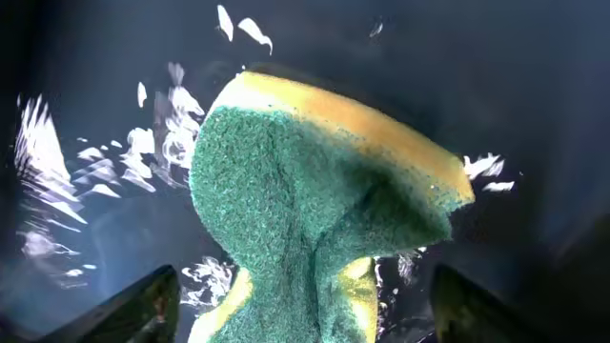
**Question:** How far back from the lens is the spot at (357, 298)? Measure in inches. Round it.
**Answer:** about 4 inches

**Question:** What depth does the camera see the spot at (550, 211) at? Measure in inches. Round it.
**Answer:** about 4 inches

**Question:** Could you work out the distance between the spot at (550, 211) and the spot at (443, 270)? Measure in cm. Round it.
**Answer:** about 5 centimeters

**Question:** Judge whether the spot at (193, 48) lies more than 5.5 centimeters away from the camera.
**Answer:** yes

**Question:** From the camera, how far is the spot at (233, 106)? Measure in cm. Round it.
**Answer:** about 7 centimeters

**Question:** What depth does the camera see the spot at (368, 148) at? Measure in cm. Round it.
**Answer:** about 7 centimeters

